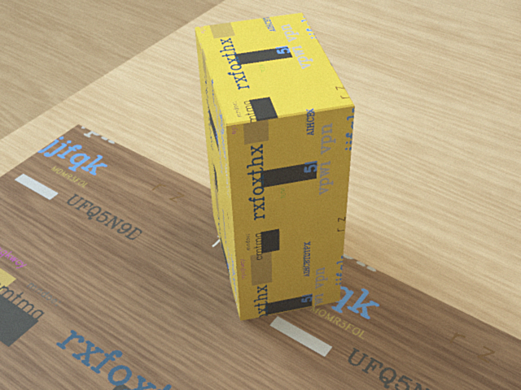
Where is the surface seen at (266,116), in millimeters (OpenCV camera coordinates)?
(3, -37, 329)

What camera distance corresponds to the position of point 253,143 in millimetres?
336

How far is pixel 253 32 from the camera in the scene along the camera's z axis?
38.6 cm

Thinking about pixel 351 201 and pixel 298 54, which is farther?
pixel 351 201

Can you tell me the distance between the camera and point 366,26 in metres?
0.682

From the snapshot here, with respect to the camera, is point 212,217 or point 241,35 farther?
point 212,217

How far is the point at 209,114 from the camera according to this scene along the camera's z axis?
39.3 centimetres

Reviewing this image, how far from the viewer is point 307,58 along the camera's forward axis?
36.5cm

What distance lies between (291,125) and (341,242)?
9.3 centimetres

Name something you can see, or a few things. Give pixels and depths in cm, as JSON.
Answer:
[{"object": "box", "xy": [276, 161], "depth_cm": 34.7}]

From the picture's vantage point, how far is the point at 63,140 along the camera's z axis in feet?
1.840

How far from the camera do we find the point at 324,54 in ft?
1.205

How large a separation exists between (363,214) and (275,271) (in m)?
0.114

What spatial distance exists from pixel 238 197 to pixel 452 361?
0.158 metres

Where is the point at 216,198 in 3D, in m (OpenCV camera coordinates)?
(-0.027, 0.002, 0.440)

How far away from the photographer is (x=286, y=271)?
0.404 metres

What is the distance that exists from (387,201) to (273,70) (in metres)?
0.179

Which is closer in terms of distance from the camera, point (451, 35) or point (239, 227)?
point (239, 227)
